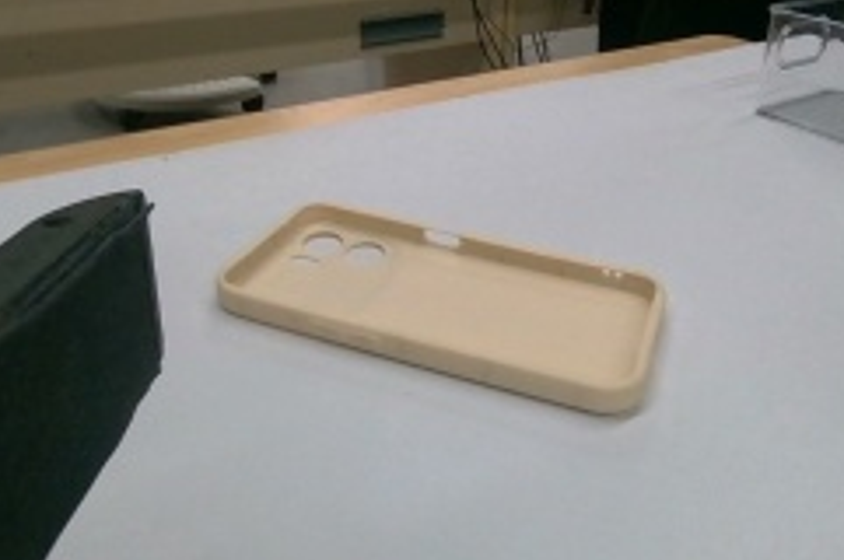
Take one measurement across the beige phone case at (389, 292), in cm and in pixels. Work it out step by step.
True span ≈ 17.3 cm
Edges: (237, 259), (657, 352)
Span in the image = √((657 - 237)² + (352 - 259)²) = 430 px
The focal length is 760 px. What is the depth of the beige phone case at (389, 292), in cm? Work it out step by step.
Distance = focal length × true span / span in the image = 760 × 17.3 / 430 = 30.6 cm
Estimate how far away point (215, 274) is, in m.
0.324
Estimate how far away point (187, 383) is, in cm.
25.9
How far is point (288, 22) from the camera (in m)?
1.551
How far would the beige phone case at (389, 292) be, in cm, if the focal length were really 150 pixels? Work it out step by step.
Distance = focal length × true span / span in the image = 150 × 17.3 / 430 = 6.0 cm
